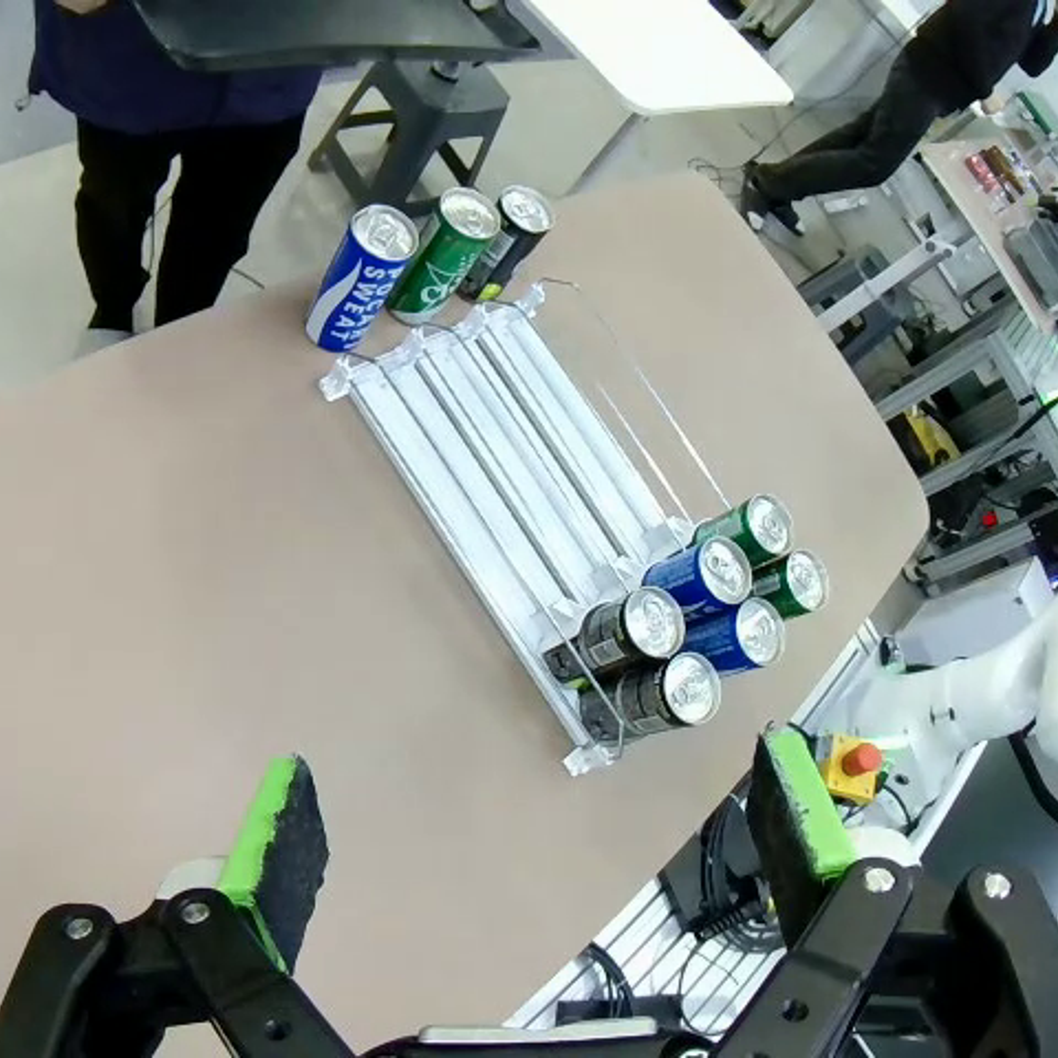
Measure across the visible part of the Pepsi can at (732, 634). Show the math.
Real size: about 4.6 cm
Edges: (723, 611), (747, 668)
Size in pixels = sqrt((747 - 723)^2 + (668 - 611)^2) = 62 px
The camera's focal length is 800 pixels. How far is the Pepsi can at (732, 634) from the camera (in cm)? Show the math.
Depth = focal length * real size / size in pixels = 800 * 4.6 / 62 = 59.4 cm
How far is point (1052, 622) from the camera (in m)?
0.759
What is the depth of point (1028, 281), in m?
1.714
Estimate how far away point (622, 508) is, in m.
0.722
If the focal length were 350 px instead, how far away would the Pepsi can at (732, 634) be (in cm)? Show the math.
Depth = focal length * real size / size in pixels = 350 * 4.6 / 62 = 26.0 cm
